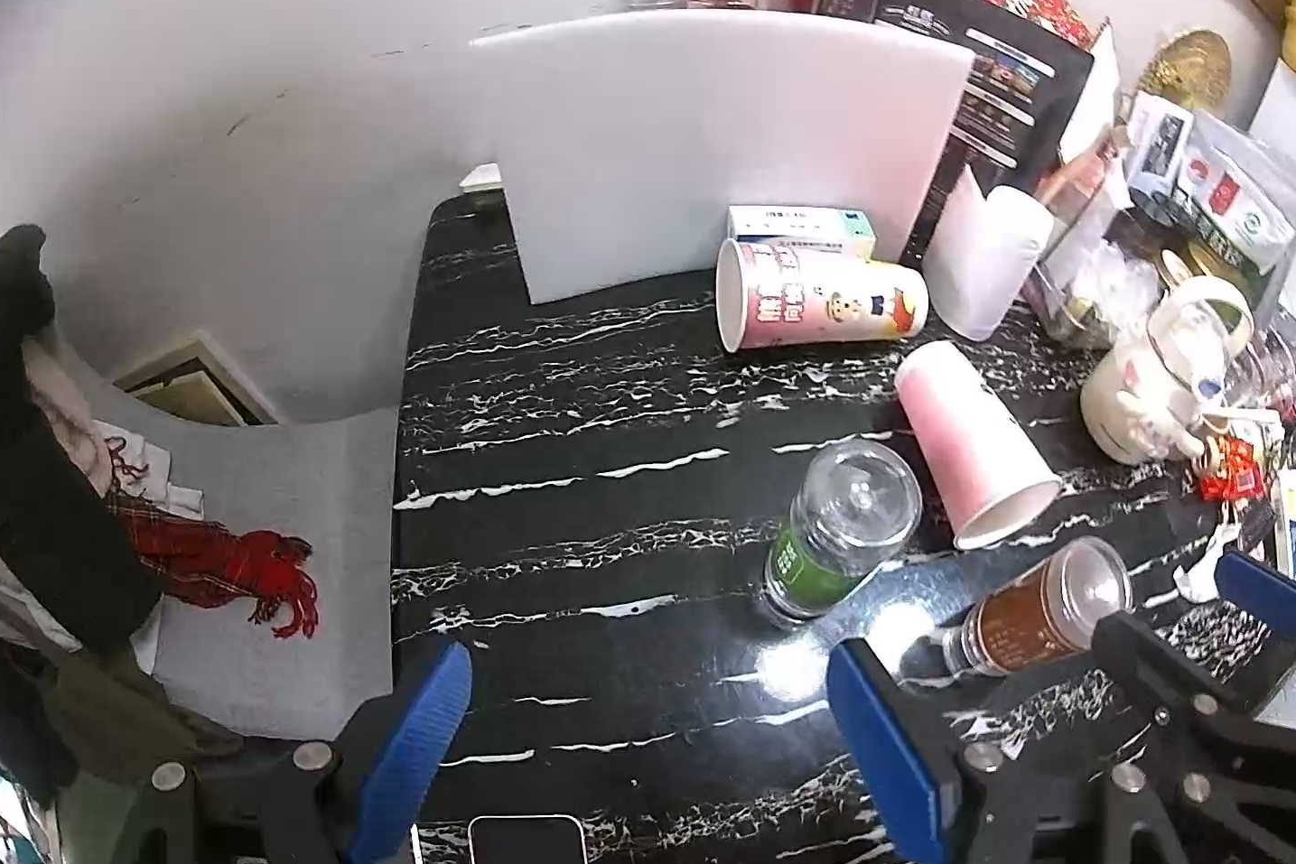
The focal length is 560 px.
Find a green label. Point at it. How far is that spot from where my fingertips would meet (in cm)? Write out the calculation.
Where the fingertips would meet: at (649, 631), depth ≈ 13.1 cm
Green label: at (809, 571), depth ≈ 26.9 cm
Ahead = object depth − fingertip depth = 26.9 − 13.1 = 13.8 cm
Right of the fingertips ≈ 8.0 cm
Down from the fingertips ≈ 0.8 cm
Straight-line distance = √(ahead² + right² + down²) = √(13.8² + 8.0² + 0.8²) = 16.0 cm
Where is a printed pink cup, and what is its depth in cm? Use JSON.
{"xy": [819, 294], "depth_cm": 37.6}
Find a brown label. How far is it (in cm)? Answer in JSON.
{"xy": [1039, 617], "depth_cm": 23.7}
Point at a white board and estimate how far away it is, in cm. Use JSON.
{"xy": [716, 150], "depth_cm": 36.2}
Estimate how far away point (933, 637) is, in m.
0.330
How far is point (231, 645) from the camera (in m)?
0.594
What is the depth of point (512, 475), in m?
0.396
